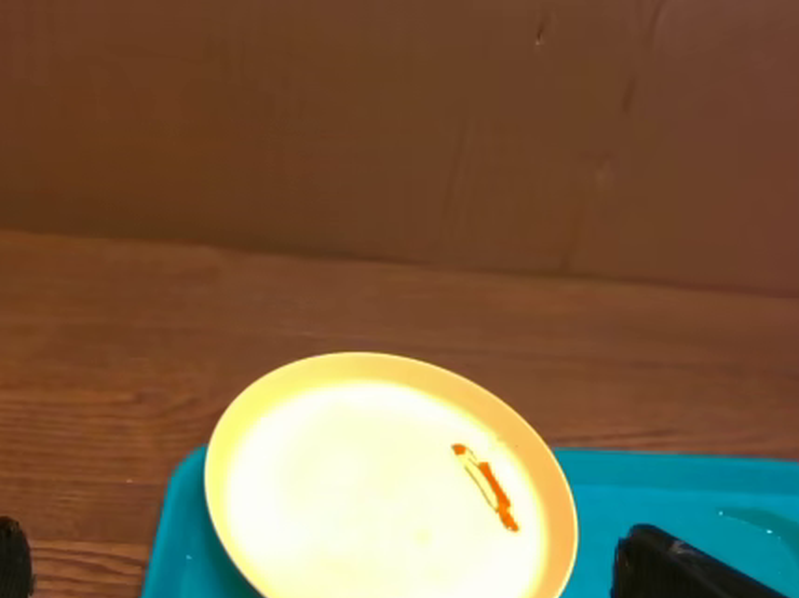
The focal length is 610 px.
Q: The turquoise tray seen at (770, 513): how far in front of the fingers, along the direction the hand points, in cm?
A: 20.1
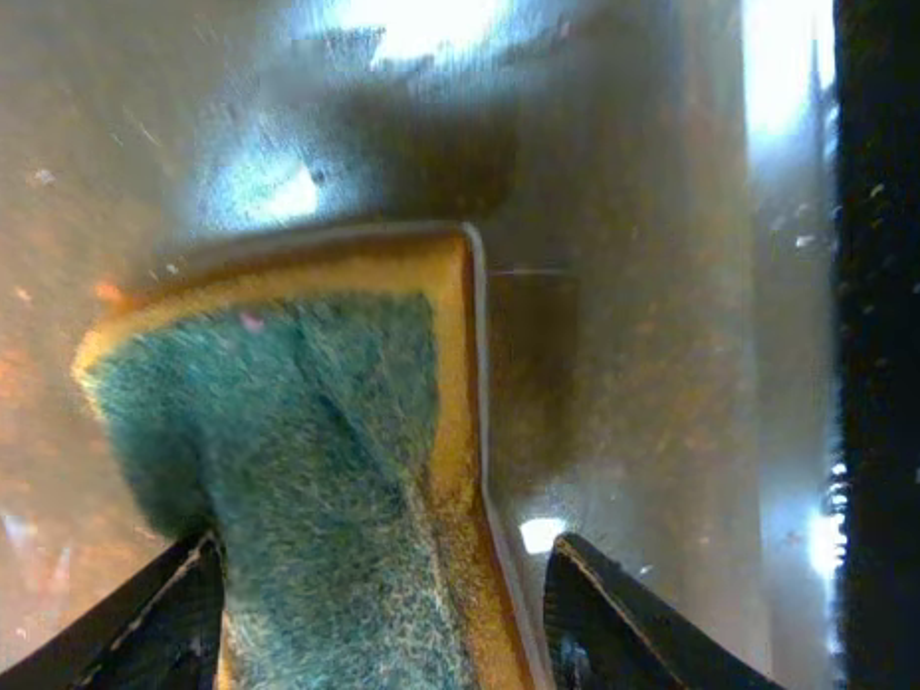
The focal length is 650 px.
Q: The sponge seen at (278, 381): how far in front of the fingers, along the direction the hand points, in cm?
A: 0.8
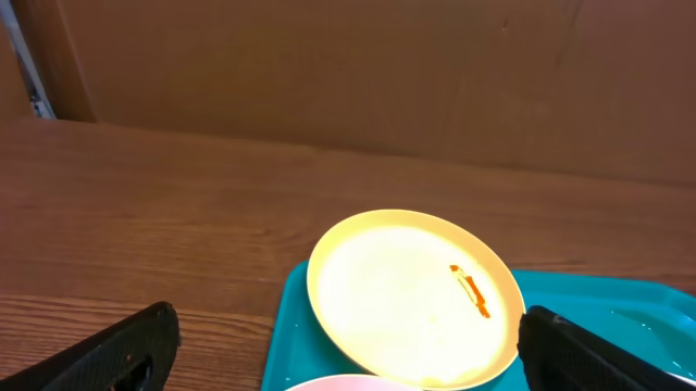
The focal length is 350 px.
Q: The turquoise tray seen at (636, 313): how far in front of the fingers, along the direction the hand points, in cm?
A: 18.5
